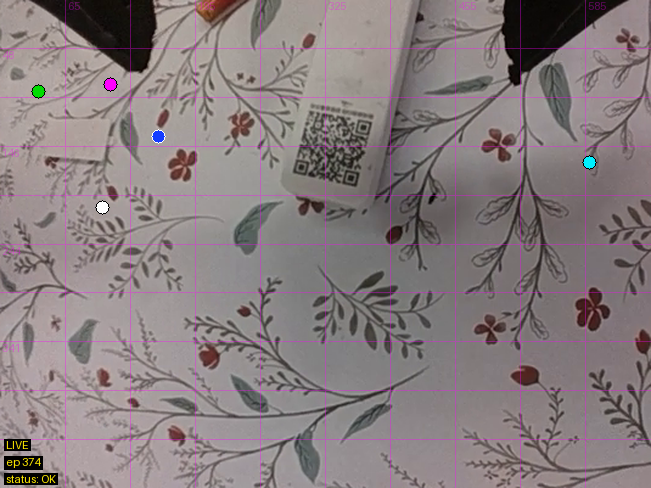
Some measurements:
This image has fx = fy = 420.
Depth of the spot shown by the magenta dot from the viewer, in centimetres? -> around 20.6 cm
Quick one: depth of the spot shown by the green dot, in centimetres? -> around 22.4 cm
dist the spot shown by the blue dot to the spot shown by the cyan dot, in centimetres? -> around 20.2 cm
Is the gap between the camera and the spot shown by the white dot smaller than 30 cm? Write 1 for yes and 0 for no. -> 1
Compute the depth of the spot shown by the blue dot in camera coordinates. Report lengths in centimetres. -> around 19.6 cm
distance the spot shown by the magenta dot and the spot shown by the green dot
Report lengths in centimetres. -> around 7.5 cm
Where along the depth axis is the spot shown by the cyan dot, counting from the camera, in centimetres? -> around 14.7 cm
